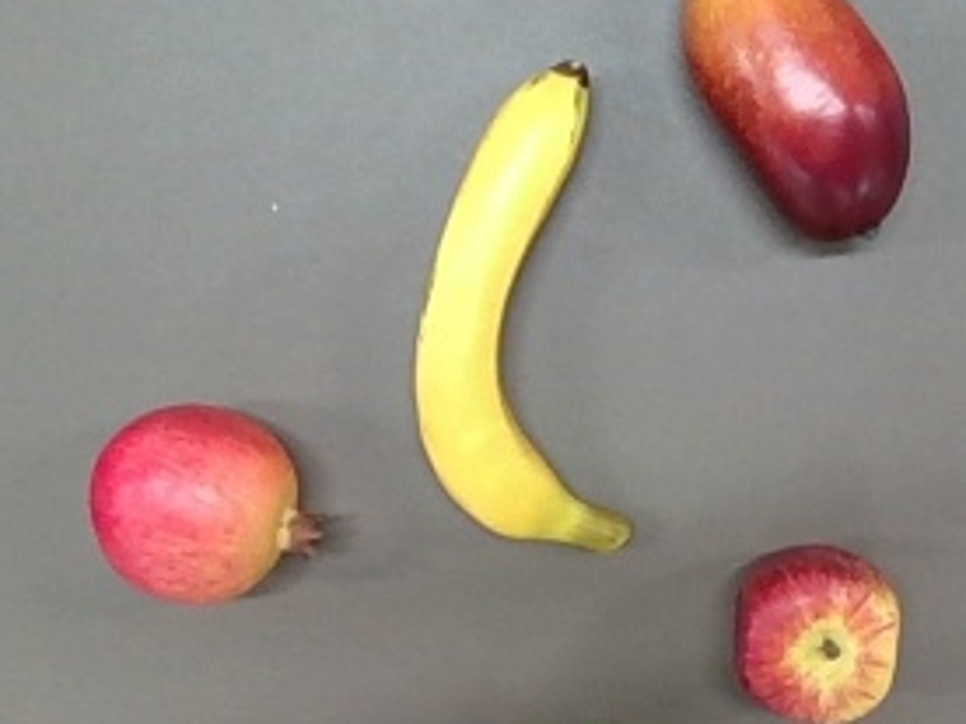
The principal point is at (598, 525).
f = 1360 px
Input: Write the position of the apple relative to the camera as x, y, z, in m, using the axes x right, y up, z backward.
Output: (0.082, -0.041, -0.510)
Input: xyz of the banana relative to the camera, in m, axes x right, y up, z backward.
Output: (-0.041, 0.079, -0.515)
